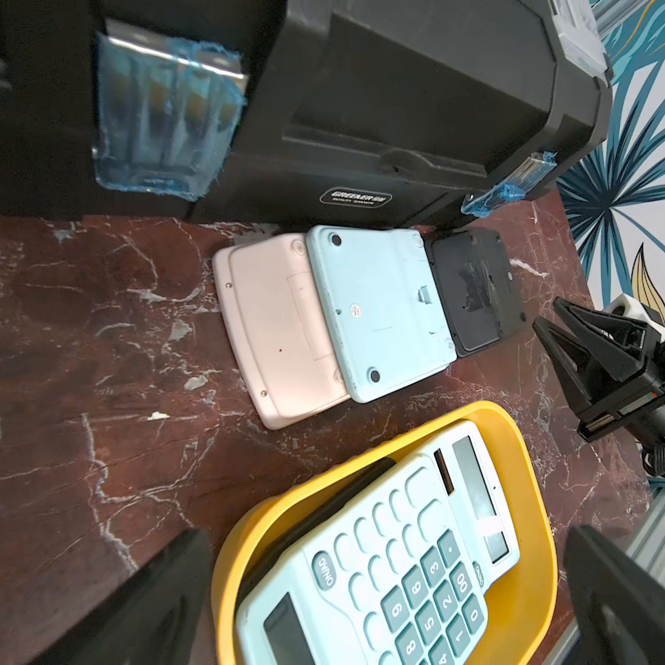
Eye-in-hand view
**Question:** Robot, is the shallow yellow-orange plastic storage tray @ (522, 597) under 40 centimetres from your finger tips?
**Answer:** yes

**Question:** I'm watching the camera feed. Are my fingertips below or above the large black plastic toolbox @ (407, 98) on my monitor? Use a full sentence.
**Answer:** The fingertips appear below the large black plastic toolbox @ (407, 98) in the shot.

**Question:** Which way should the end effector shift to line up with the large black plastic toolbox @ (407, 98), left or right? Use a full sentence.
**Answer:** Measured against the claw, the large black plastic toolbox lies right.

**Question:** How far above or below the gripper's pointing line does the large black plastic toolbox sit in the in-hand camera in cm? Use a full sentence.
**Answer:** To bring the jaws onto the large black plastic toolbox vertically in the wrist view, the gripper should travel 10.1 centimetres up.

